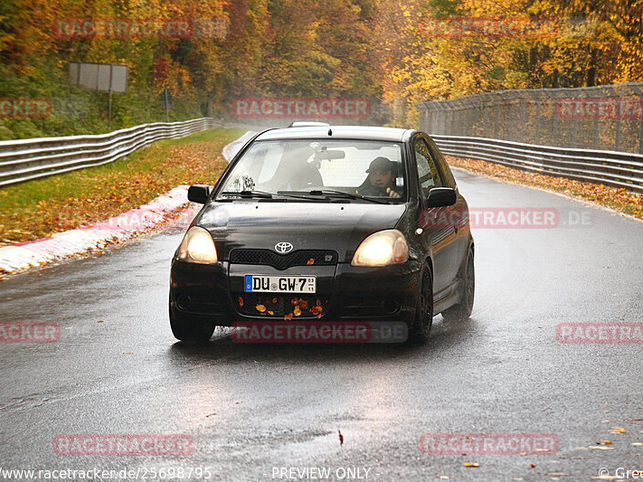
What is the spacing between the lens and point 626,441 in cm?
526

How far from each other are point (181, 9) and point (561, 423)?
214ft

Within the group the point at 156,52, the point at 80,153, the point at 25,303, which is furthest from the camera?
the point at 156,52

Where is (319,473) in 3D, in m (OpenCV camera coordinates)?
(-0.01, 1.03, 4.69)

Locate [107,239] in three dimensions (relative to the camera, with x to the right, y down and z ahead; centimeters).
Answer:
(-318, -3, 1569)

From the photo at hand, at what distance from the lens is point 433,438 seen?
530 cm

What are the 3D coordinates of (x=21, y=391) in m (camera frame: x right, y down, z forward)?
(-1.81, 0.91, 6.39)

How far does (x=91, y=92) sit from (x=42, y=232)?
98.2 feet

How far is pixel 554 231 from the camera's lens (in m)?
17.4

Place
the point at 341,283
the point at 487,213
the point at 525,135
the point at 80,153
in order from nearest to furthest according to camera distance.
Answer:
the point at 341,283 < the point at 487,213 < the point at 80,153 < the point at 525,135

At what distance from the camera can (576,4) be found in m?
40.6

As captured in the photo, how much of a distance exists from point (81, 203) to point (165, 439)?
590 inches

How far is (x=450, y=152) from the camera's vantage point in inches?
1934

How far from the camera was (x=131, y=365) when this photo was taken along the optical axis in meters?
7.16

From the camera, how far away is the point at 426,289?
311 inches

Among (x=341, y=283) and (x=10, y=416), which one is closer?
(x=10, y=416)

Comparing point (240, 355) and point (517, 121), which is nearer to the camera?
point (240, 355)

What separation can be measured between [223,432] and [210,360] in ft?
6.51

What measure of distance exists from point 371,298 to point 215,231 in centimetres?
125

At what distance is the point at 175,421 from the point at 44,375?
1.62 metres

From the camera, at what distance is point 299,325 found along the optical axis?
7.70m

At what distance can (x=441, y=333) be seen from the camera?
8.54m

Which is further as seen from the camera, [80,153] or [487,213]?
[80,153]
